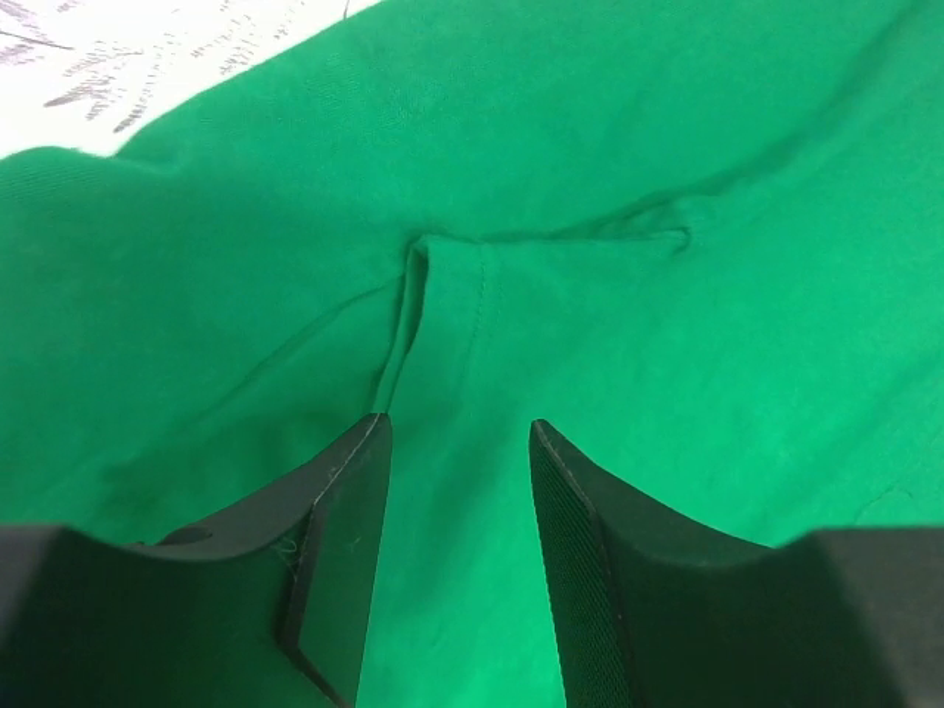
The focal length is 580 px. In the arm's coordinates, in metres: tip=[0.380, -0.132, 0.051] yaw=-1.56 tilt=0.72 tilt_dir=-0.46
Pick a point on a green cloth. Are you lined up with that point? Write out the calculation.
Green cloth: pixel (643, 224)
Spot straight below the gripper: (418, 393)
Offset right in the image ≈ 0.080 m
Offset up in the image ≈ 0.049 m
Image right, in the arm's axes = (cos(yaw), sin(yaw)) = (cos(-1.56), sin(-1.56)) = (0.011, -1.000)
Image up, in the arm's axes = (-sin(yaw), cos(yaw)) = (1.000, 0.011)
Move = offset right × image right + offset up × image up = 0.080 × (0.011, -1.000) + 0.049 × (1.000, 0.011) = (0.050, -0.079) m
Target = tip + move = (0.380, -0.132) + (0.050, -0.079) = (0.430, -0.211) m
Distance to move = √(0.050² + (-0.079)²) = 0.093 m
Lined up (within 0.02 m)? 0.093 ≥ 0.02, so no
